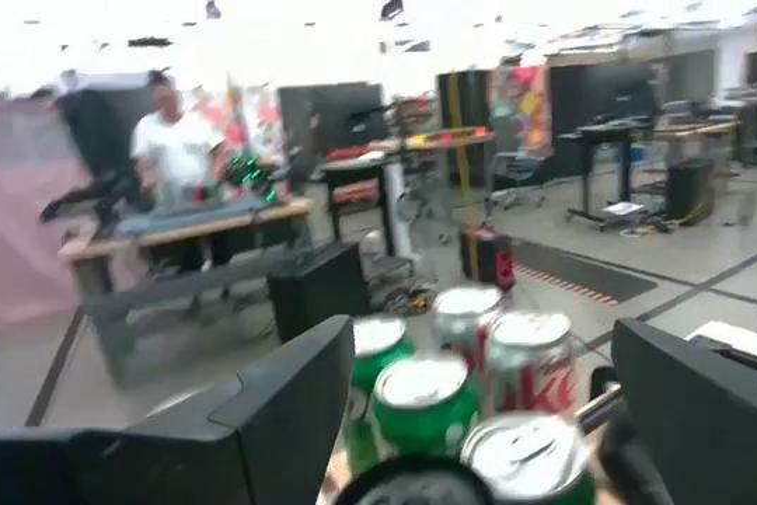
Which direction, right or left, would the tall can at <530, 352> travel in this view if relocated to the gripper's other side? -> Left
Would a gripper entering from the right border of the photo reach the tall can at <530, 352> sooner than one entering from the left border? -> Yes
